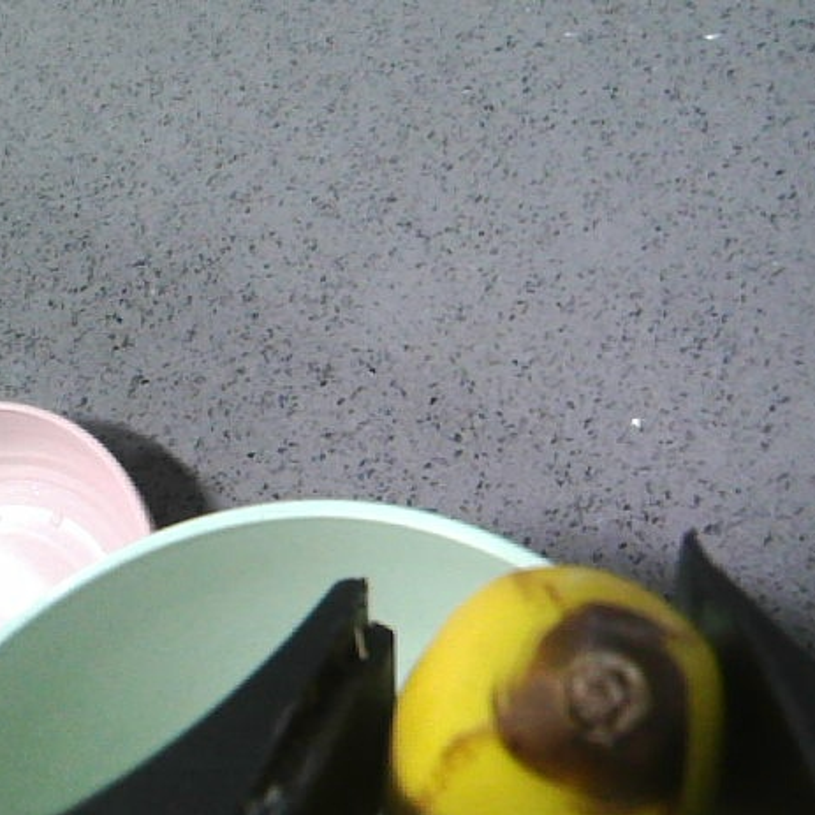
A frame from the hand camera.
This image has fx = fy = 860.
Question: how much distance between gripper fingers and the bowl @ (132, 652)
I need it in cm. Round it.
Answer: The gap between the jaw tips and the bowl @ (132, 652) is about 11 centimeters.

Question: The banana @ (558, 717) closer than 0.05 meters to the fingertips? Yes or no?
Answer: Yes

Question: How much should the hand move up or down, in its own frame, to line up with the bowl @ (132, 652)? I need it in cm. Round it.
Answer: The TCP, moving up or down in the end effector's frame to center on the bowl @ (132, 652), needs to go 4 centimeters down.

